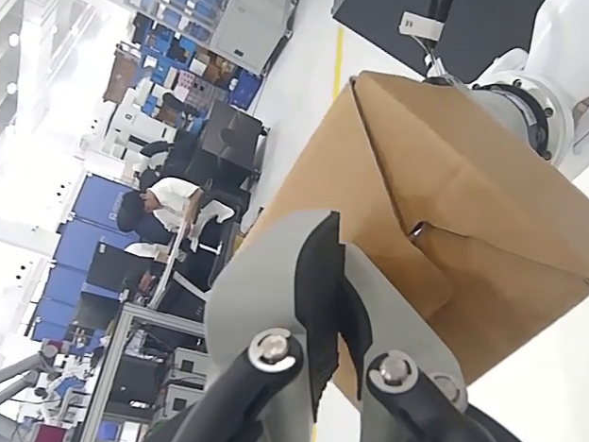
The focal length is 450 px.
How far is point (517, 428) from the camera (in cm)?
55.4
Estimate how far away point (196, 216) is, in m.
3.478
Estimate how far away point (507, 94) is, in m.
0.261
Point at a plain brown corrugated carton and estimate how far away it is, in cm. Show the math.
Location: (476, 228)
Opposite edges: (315, 132), (569, 309)
Size in pixels = sqrt((569 - 315)**2 + (309 - 132)**2) = 310 px
Real size ~ 8.4 cm
Depth = focal length * real size / size in pixels = 450 * 8.4 / 310 = 12.2 cm
